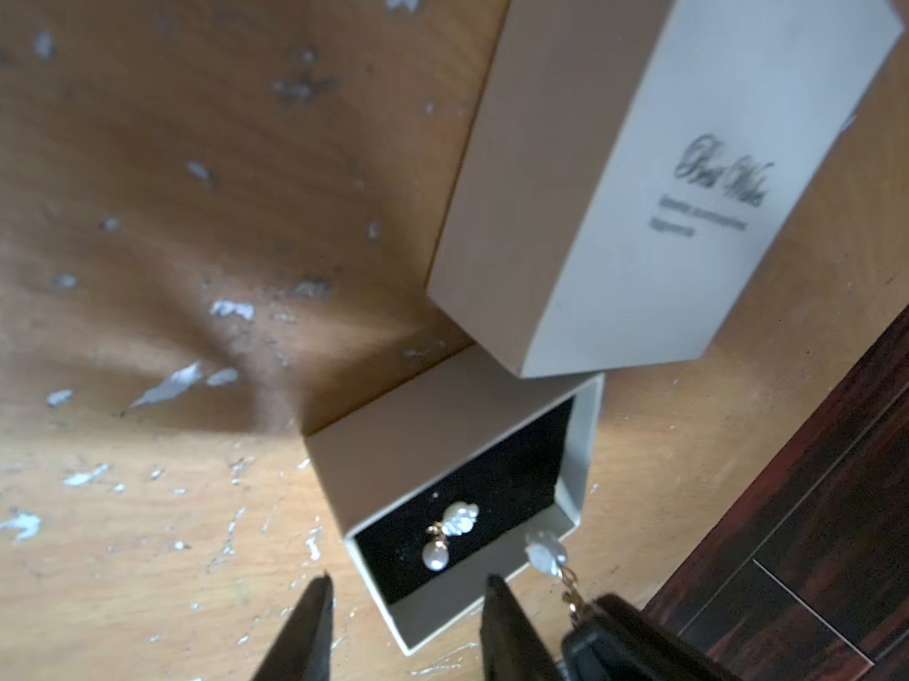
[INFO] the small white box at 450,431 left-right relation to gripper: right
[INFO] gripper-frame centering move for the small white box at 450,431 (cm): right: 2 / up: 2
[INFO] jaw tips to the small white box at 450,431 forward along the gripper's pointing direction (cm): 3
